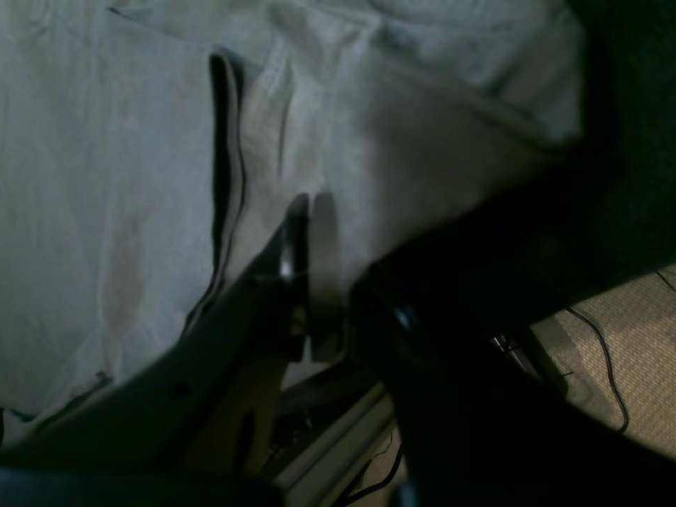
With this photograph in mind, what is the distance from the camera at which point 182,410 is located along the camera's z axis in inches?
2.10

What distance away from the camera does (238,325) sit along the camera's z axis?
2.82 inches

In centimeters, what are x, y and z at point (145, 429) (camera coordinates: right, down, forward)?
(-2.5, 2.3, 5.0)

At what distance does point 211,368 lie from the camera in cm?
6.2

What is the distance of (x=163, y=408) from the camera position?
54mm

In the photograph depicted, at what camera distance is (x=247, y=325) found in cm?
7.2

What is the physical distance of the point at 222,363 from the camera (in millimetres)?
63

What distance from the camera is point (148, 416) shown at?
0.05 m

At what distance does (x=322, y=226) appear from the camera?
0.308ft

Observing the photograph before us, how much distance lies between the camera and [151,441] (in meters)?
0.05
